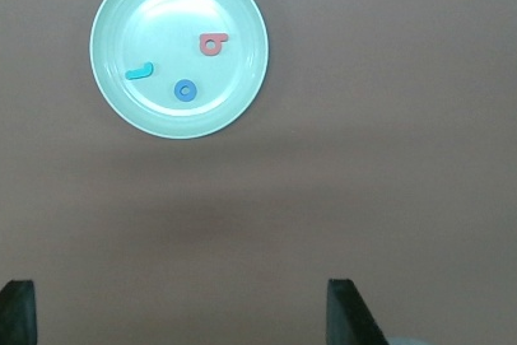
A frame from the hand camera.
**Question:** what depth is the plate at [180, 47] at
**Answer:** Approximately 56.6 cm.

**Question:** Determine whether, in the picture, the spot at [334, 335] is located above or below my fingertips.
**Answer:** Below.

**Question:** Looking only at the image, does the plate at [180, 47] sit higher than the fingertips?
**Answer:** Yes.

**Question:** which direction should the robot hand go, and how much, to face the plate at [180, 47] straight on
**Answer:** Left: 2.9 cm and up: 9.0 cm.

